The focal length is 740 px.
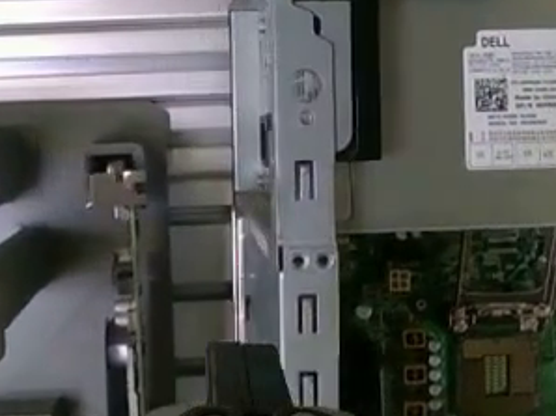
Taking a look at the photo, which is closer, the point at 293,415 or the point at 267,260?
the point at 293,415

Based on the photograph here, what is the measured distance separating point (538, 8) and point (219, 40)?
18.0cm

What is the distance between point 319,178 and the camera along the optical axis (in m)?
0.212

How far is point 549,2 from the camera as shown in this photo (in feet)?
0.758

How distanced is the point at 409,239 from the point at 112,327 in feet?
0.502

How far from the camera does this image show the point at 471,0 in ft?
0.747

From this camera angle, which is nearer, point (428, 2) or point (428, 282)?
point (428, 2)

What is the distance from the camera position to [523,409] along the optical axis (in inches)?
15.67

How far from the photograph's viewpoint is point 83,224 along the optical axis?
0.365 m

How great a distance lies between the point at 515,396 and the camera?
0.397m

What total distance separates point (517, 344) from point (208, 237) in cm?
16.4

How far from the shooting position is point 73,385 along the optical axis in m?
0.372

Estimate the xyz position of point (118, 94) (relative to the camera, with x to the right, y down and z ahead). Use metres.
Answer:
(-0.082, -0.058, 0.368)

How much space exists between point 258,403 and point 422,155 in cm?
11.9

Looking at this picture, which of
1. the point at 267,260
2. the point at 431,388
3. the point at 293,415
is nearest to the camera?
the point at 293,415

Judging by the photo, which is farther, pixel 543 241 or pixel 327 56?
pixel 543 241

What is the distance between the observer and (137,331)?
0.988 feet

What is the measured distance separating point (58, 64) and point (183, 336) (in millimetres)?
154

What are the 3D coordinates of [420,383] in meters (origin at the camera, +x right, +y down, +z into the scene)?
(0.070, 0.087, 0.387)

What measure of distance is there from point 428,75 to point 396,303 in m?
0.178

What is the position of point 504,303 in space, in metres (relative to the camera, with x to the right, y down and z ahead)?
(0.111, 0.046, 0.385)

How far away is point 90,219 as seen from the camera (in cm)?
36.6

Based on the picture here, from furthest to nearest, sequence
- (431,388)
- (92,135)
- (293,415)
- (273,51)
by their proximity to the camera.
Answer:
(431,388), (92,135), (273,51), (293,415)
